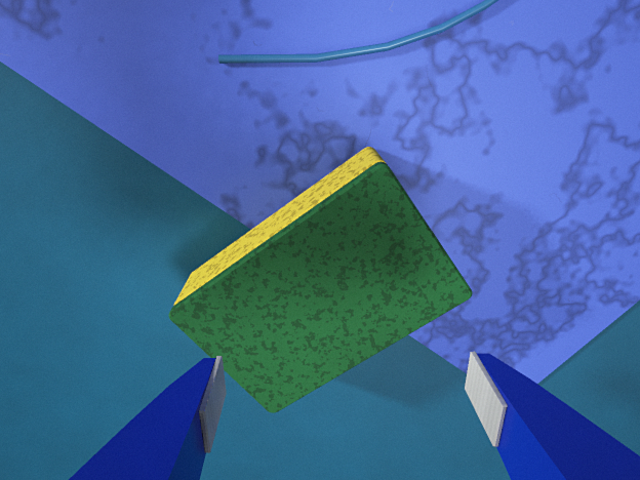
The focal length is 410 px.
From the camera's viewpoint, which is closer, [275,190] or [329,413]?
[275,190]

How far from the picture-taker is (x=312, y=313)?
17.7 cm

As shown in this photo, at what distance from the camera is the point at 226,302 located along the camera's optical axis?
0.569 ft

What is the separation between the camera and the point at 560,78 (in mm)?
178

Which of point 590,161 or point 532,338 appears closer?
point 590,161

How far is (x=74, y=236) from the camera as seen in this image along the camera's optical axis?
0.667ft

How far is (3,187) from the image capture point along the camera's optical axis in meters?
0.193

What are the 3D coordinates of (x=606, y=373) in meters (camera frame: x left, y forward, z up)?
(-0.174, 0.248, -0.081)

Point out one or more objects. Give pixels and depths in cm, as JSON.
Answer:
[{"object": "sponge", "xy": [320, 285], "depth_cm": 17.2}]

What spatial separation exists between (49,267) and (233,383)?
117mm

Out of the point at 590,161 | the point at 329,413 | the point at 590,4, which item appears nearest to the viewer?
the point at 590,4

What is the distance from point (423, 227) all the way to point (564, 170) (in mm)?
87

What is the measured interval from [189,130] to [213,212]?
0.132 ft

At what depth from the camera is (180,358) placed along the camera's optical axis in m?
0.235

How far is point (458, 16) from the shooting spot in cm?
16.5

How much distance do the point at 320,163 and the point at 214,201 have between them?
5.4 centimetres

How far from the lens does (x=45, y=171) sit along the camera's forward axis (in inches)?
7.49

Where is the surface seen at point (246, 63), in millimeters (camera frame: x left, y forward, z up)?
(31, 171, 74)
